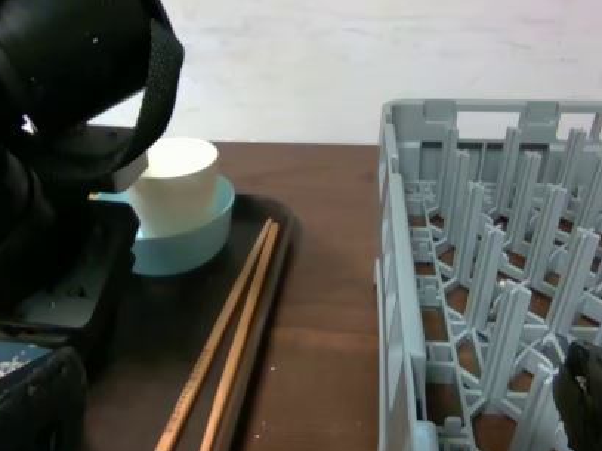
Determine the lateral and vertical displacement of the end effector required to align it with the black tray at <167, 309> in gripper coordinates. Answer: 4.3 inches left, 5.5 inches down
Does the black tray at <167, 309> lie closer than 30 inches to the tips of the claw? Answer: Yes
